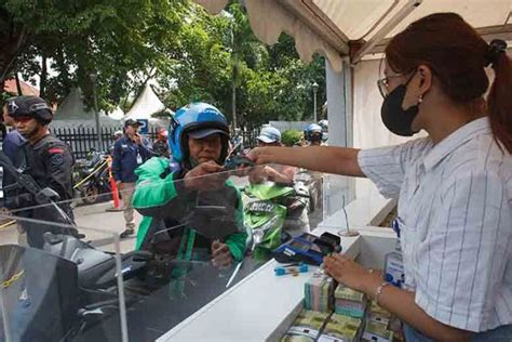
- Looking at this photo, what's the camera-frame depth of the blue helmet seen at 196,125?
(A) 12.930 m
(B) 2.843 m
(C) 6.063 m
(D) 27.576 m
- (B)
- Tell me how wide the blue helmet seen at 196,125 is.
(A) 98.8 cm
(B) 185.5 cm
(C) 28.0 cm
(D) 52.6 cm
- (C)
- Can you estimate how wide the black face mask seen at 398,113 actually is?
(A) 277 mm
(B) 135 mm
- (B)
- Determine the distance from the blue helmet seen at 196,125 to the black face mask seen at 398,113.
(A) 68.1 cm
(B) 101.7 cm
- (B)
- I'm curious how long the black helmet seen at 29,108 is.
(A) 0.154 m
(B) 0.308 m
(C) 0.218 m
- (B)
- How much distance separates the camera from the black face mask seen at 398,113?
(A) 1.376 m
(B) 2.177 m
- (B)
